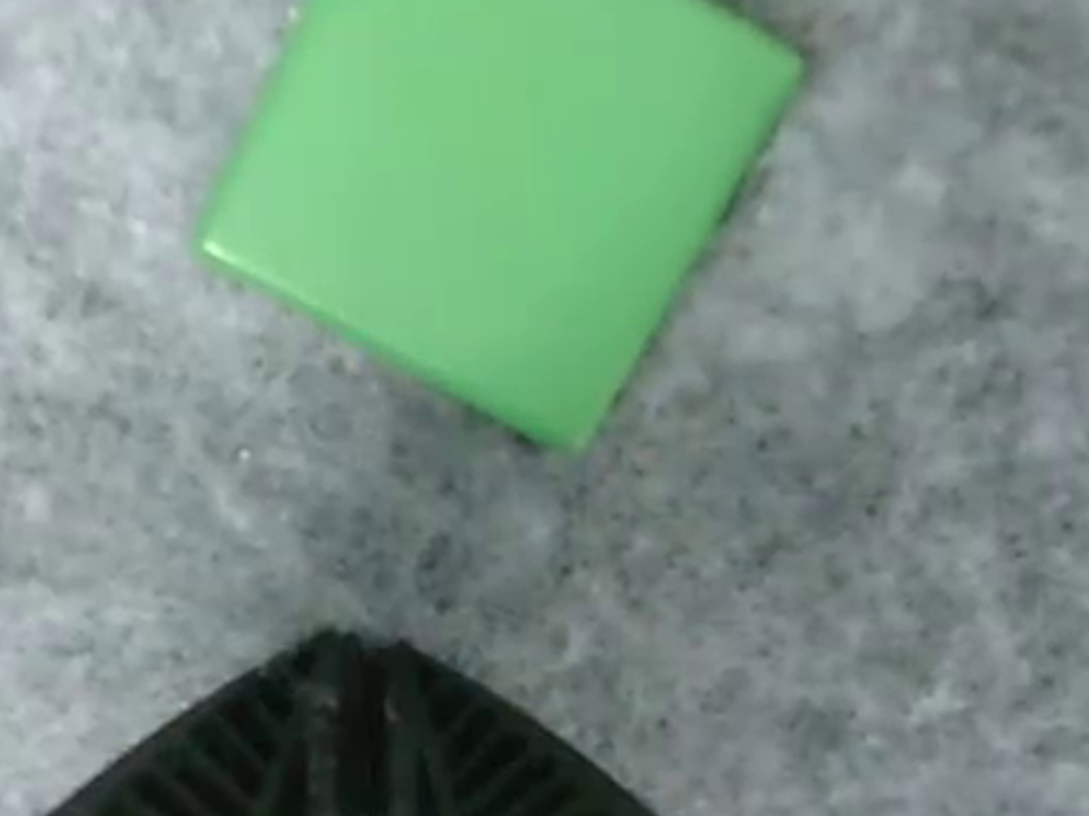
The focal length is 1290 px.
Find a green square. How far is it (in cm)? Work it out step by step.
Pixel: (507, 132)
Opposite edges: (293, 30), (692, 258)
Size in the image = √((692 − 293)² + (258 − 30)²) = 460 px
True size ≈ 3.4 cm
Distance = focal length × true size ÷ size in the image = 1290 × 3.4 ÷ 460 = 9.5 cm
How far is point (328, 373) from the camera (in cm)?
10.9
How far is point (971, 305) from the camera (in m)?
0.11
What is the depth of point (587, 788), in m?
0.10
